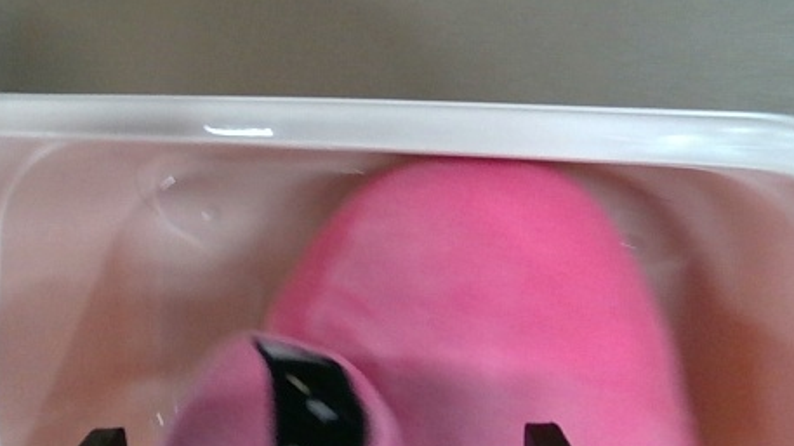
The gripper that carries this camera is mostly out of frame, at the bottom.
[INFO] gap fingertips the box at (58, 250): 19.1 centimeters
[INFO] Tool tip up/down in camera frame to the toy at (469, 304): up
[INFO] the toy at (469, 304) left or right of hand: right
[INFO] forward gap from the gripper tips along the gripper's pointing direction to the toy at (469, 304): 4.2 centimeters
